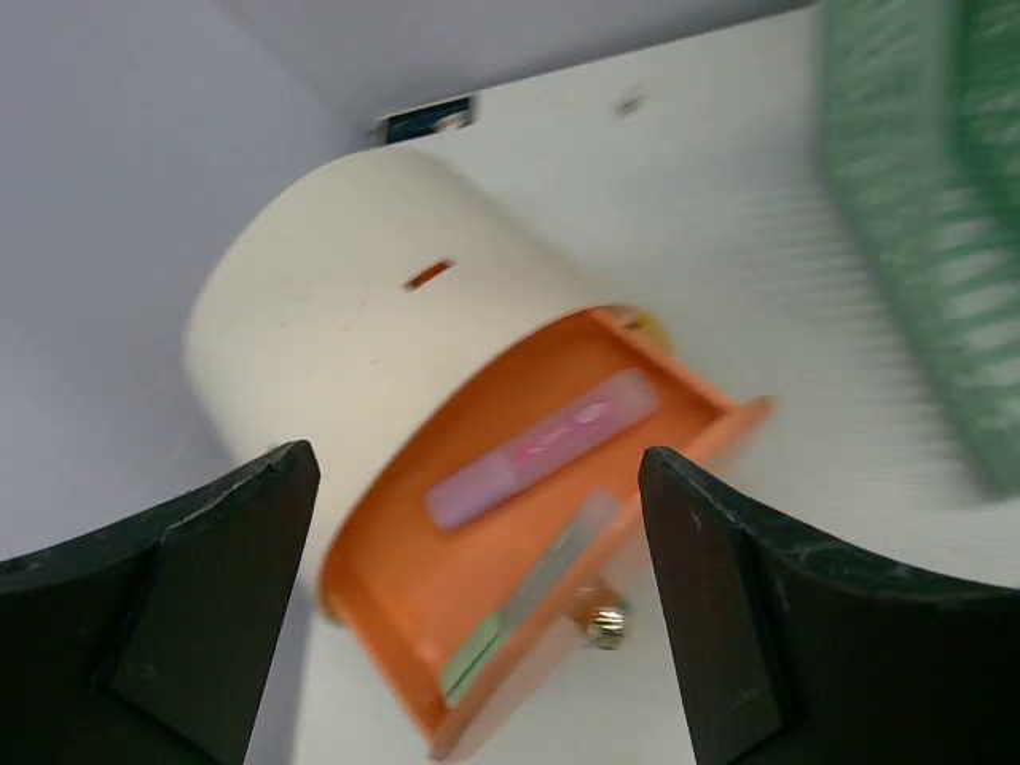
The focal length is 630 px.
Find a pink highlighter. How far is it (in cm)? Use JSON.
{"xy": [625, 399], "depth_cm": 27.4}
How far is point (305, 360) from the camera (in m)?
0.277
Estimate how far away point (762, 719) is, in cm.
8.0
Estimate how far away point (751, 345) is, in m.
0.443
